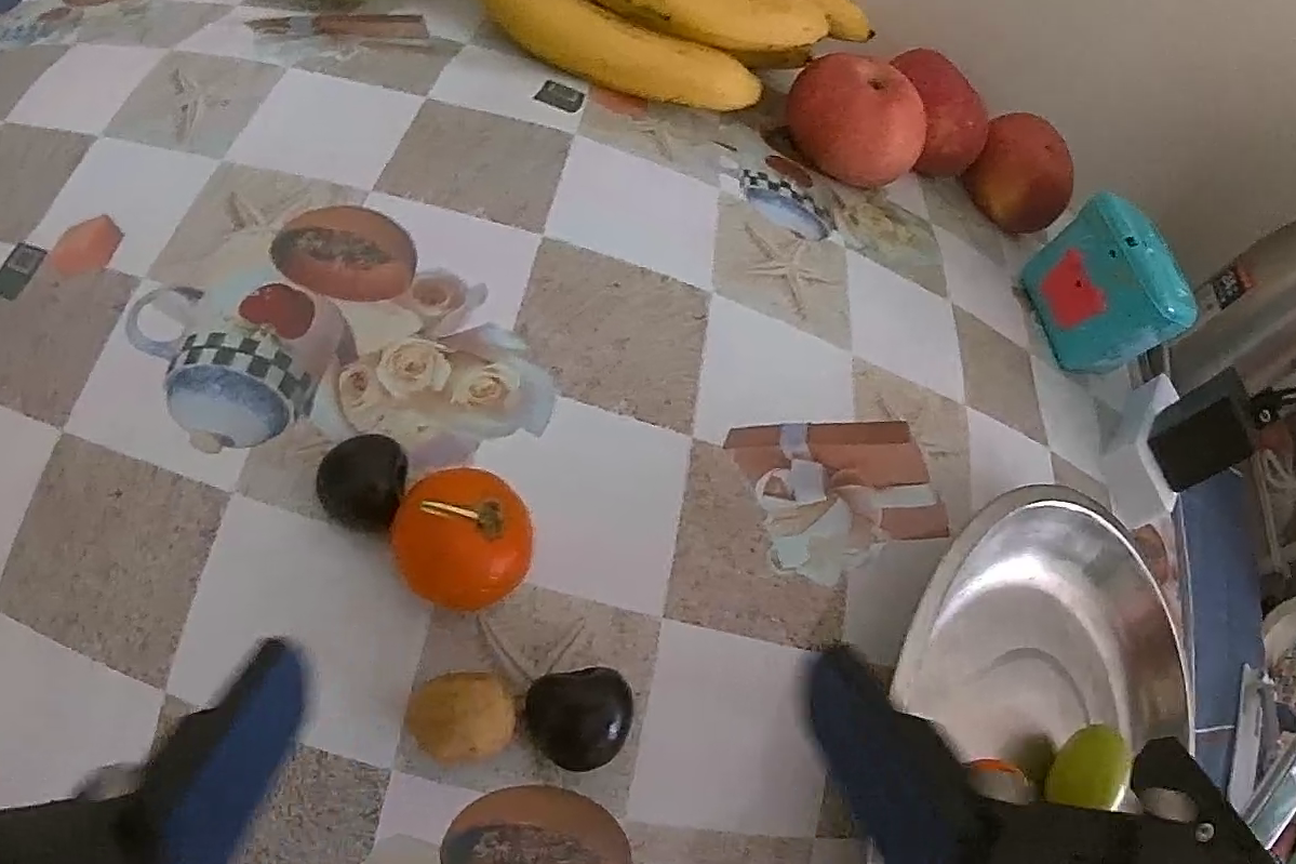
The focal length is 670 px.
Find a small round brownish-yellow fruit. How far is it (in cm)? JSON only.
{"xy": [463, 714], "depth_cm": 15.0}
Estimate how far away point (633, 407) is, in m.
0.216
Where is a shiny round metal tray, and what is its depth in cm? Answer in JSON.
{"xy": [1045, 630], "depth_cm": 22.2}
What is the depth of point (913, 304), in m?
0.272
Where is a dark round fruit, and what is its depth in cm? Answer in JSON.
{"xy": [361, 479], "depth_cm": 16.9}
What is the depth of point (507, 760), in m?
0.166
